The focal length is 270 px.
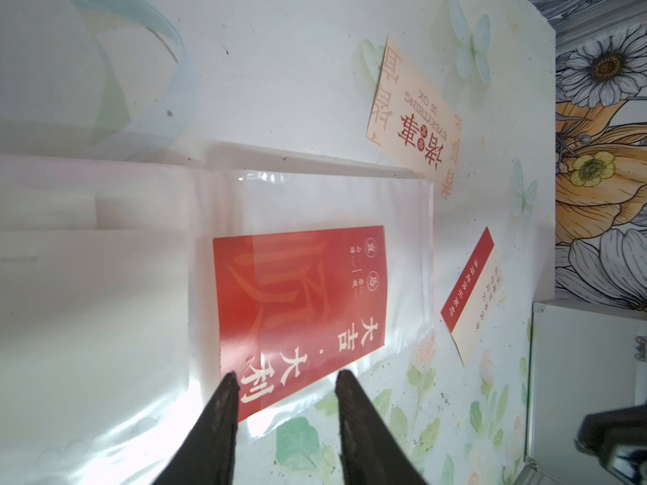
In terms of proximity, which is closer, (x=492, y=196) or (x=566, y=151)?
(x=492, y=196)

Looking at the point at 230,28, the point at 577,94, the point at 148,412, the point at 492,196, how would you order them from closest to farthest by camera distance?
the point at 148,412 < the point at 230,28 < the point at 492,196 < the point at 577,94

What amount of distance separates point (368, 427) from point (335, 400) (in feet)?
0.527

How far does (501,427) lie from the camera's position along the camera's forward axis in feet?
1.418

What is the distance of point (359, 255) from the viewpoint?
0.675 ft

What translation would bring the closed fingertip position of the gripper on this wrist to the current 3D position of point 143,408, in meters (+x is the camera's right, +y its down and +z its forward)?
(-0.070, 0.023, 0.021)

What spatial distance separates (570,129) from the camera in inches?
23.34

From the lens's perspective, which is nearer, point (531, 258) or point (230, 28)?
point (230, 28)

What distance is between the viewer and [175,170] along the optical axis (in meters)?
0.127

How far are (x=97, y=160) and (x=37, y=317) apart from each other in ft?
0.214

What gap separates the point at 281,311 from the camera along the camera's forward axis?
15.9 centimetres

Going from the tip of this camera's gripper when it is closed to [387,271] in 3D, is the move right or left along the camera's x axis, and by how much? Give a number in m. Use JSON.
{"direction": "right", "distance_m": 0.062}

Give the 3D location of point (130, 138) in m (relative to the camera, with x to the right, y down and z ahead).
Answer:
(-0.094, -0.047, 0.120)

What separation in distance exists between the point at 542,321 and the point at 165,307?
0.574 meters

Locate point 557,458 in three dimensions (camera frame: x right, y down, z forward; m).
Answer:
(0.356, 0.310, 0.477)

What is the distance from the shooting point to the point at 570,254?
61.4 centimetres

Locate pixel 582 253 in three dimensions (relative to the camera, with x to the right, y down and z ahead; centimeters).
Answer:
(50.1, 1.8, 60.0)

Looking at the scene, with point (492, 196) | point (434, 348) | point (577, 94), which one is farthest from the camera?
point (577, 94)

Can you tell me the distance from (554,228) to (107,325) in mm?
705

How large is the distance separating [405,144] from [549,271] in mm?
474

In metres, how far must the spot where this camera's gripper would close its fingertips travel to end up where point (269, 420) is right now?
0.093

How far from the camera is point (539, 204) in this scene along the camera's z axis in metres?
0.515

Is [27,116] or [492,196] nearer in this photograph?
[27,116]

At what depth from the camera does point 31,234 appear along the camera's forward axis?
91 millimetres

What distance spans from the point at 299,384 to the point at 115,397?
0.325 ft

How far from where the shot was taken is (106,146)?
11.4 centimetres

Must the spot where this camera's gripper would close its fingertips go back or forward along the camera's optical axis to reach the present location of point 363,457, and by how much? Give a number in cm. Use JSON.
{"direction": "back", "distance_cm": 2.7}
